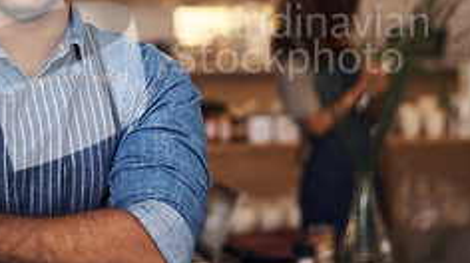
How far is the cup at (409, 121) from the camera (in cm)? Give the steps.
Edge pixels: (409, 101), (409, 140)
Real span ~ 21.2 cm
Span in pixels = 140 - 101 = 39 px
Focal length ~ 1030 px
Distance = focal length * real span / span in pixels = 1030 * 21.2 / 39 = 559.9 cm
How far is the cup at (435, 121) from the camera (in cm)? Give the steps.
Edge pixels: (435, 106), (435, 140)
Real span ~ 18.4 cm
Span in pixels = 140 - 106 = 34 px
Distance = focal length * real span / span in pixels = 1030 * 18.4 / 34 = 557.4 cm
